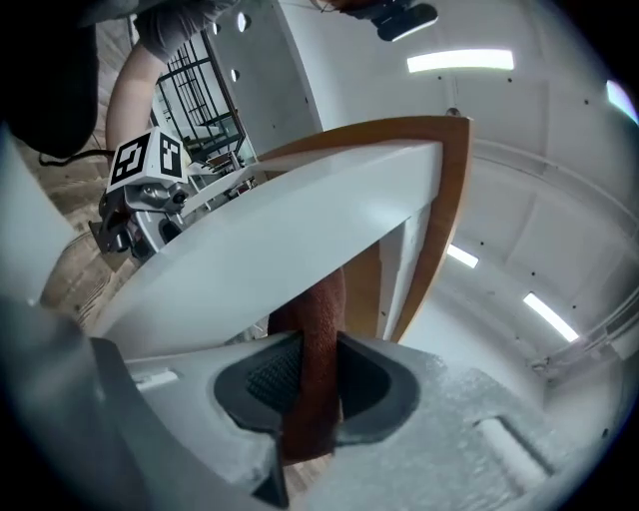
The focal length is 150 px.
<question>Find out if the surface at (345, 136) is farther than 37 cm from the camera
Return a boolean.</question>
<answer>False</answer>
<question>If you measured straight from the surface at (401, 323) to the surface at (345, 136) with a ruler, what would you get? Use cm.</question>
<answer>36.6 cm.</answer>
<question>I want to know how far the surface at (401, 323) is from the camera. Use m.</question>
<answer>0.299 m.</answer>
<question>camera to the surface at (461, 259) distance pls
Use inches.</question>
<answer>71.9 in.</answer>
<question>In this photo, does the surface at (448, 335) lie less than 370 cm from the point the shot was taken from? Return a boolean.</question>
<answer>True</answer>
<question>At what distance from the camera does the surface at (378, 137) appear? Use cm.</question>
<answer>12.7 cm.</answer>
